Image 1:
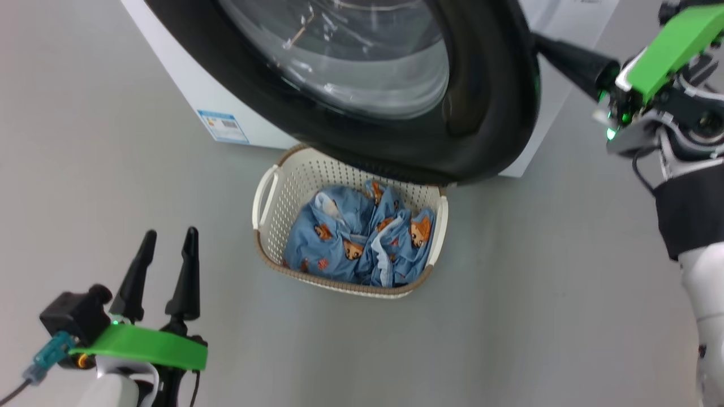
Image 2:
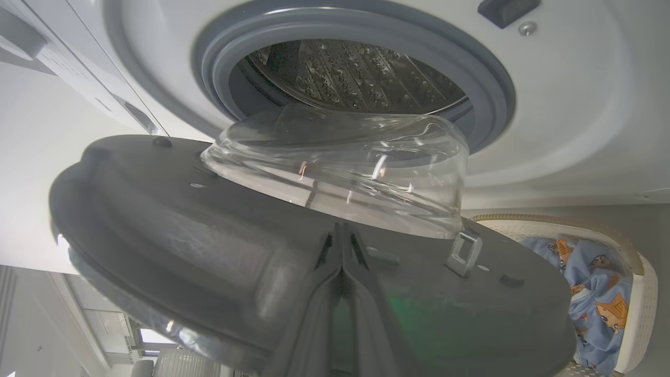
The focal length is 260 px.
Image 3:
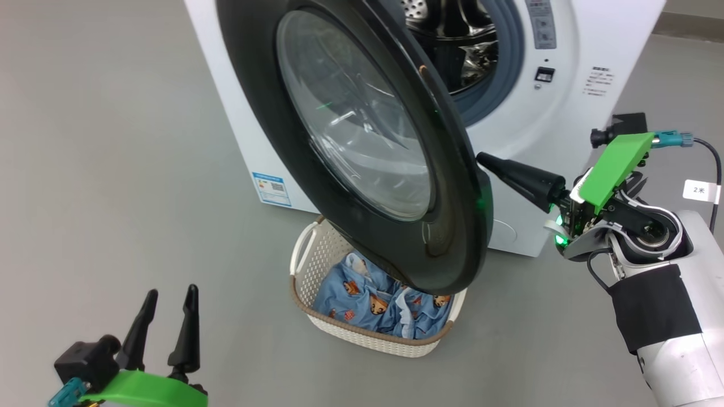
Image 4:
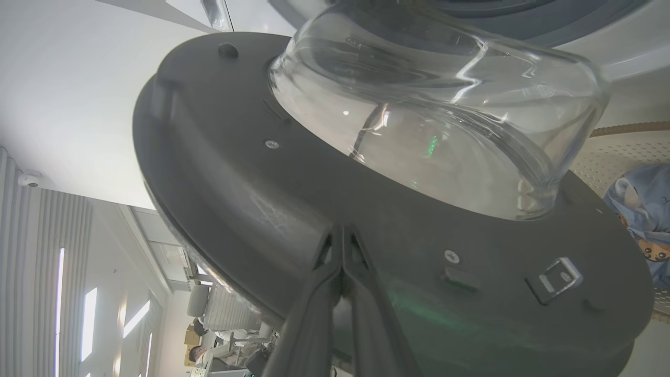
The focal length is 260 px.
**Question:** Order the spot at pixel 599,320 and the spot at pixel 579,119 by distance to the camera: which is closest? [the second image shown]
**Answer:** The spot at pixel 579,119.

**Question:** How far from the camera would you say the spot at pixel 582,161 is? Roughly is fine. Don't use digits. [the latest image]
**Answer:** Forty-two centimetres.

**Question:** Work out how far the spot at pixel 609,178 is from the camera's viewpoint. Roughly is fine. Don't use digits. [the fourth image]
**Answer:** Forty-one centimetres.

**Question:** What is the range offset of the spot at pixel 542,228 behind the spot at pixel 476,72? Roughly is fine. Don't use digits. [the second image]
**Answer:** Twenty-six centimetres.

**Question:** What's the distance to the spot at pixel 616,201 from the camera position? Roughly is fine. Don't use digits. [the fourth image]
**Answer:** Forty centimetres.

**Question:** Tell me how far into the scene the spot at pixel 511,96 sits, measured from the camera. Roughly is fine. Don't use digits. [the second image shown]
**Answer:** Nineteen centimetres.

